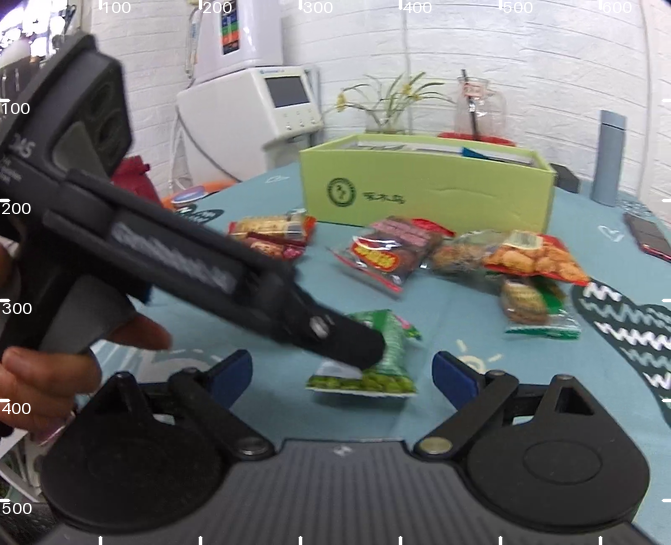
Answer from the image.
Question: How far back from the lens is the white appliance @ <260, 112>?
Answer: ~72.2 cm

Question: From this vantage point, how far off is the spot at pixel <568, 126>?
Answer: ~55.5 cm

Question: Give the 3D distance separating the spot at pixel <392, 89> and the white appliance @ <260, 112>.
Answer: ~35.8 cm

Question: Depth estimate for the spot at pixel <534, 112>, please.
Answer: ~58.8 cm

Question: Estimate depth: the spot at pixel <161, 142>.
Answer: ~92.5 cm

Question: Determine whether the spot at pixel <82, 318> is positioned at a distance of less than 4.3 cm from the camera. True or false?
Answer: false

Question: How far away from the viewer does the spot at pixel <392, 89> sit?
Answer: ~73.0 cm

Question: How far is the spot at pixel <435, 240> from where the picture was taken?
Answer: ~27.1 cm

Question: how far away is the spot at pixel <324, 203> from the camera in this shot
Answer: ~36.4 cm

